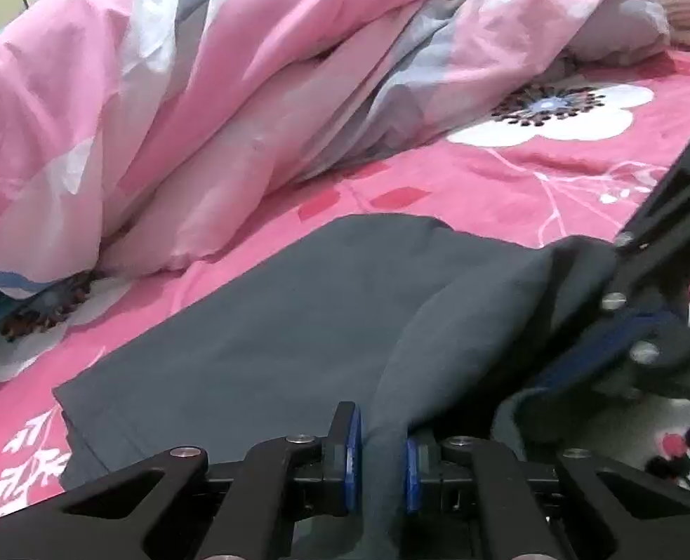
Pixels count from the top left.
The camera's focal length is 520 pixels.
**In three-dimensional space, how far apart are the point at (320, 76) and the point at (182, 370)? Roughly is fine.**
Straight line: 35 cm.

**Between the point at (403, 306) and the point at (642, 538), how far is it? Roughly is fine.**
I'd say 19 cm.

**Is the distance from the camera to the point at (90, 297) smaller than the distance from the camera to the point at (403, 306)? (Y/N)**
N

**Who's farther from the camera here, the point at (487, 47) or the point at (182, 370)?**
That's the point at (487, 47).

